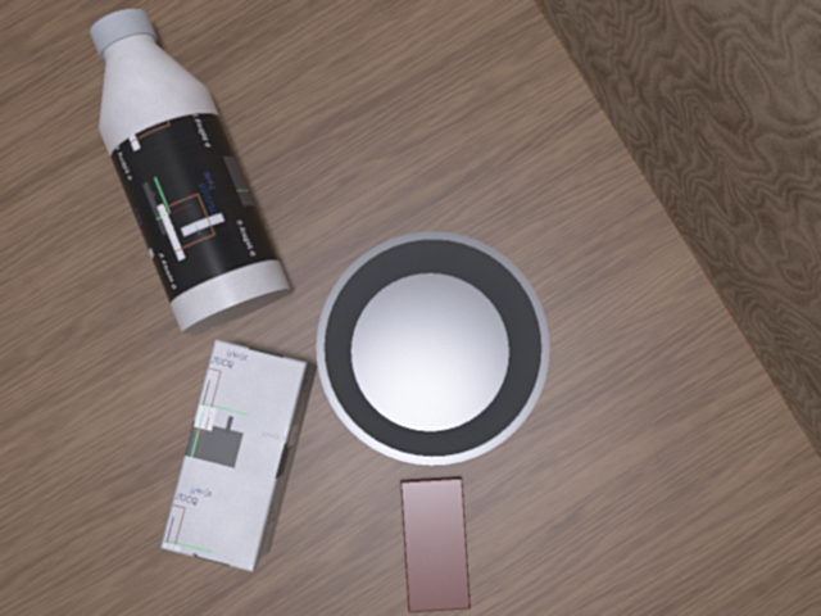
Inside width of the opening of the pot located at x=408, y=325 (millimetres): 97
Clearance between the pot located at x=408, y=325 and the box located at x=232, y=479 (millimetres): 7
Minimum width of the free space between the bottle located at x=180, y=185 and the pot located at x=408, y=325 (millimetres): 28
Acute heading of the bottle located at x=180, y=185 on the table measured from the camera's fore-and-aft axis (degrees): 23
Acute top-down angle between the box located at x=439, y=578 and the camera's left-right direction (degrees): 86
